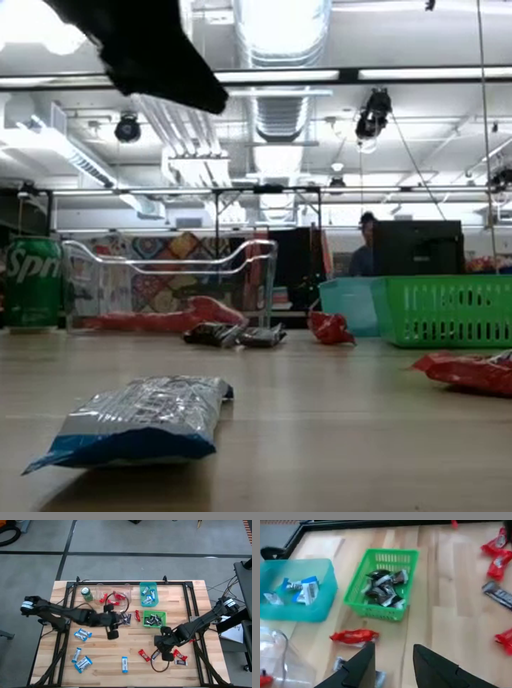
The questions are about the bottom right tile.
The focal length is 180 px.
Input: How far apart are the fingertips and the red bar at <354, 635>?
Output: The red bar at <354, 635> is 21.9 cm away.
